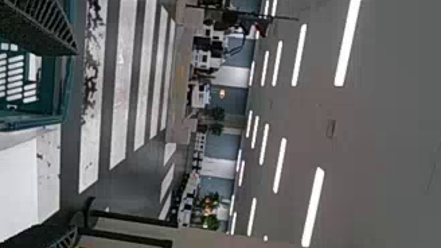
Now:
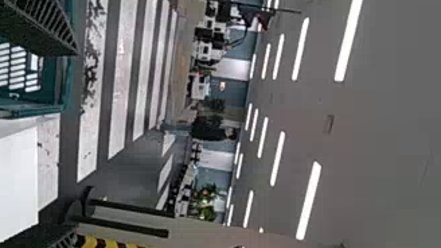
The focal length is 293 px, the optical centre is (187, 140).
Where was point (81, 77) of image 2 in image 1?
[81, 87]
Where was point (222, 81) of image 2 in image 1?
[222, 89]
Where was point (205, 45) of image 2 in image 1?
[203, 53]
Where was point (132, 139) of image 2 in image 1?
[133, 149]
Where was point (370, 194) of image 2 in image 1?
[375, 199]
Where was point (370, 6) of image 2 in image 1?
[367, 10]
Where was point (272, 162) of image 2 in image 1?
[274, 169]
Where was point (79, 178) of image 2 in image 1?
[81, 189]
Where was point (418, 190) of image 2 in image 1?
[425, 194]
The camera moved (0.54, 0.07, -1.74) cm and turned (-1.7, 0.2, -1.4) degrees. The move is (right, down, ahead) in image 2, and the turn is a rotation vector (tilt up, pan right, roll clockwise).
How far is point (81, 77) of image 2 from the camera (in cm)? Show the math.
Same point in image 1: (81, 87)
Lens distortion: small
Without the rotation = (81, 87) rotated by (1.7, -0.2, 1.4) degrees = (81, 75)
Shift in y = 75 − 77 = -2 px, too small to triangulate
Depth by eye ≈ 238.8 cm
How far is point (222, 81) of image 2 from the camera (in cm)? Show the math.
Same point in image 1: (222, 89)
Lens distortion: small
Without the rotation = (222, 89) rotated by (1.7, -0.2, 1.4) degrees = (223, 81)
Shift in x = 223 − 222 = 1 px, too small to triangulate
Depth by eye ≈ 1463.2 cm
